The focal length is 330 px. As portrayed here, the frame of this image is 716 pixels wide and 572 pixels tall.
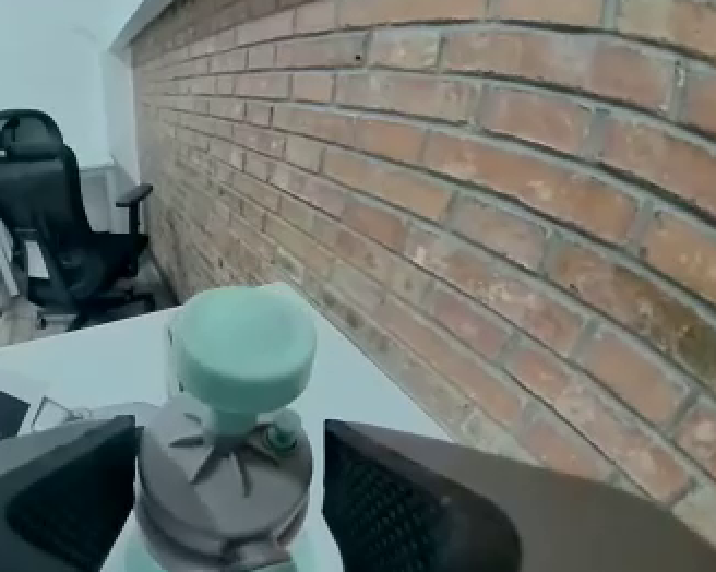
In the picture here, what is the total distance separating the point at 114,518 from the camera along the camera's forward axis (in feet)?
0.206

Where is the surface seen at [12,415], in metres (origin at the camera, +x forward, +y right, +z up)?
(0.102, -0.170, -0.075)

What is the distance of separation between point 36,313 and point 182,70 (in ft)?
4.788

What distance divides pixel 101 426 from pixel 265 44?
28.66 inches

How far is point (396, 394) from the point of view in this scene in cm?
51.5

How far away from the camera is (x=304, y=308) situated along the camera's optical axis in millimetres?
643

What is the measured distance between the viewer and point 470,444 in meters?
0.451

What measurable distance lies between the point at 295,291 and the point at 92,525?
63.4 centimetres

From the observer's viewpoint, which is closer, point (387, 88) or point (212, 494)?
point (212, 494)

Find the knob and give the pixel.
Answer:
(245,337)

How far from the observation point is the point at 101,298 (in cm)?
111.2

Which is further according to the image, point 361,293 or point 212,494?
point 361,293

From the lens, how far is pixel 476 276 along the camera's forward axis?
0.404 meters

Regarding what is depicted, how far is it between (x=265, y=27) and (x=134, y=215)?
3.087 ft

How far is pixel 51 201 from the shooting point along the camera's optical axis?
0.727 meters

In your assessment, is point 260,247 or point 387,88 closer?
point 387,88

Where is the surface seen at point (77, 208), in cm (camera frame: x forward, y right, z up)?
(78.9, -89.3, 25.7)

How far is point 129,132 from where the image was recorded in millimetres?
1658
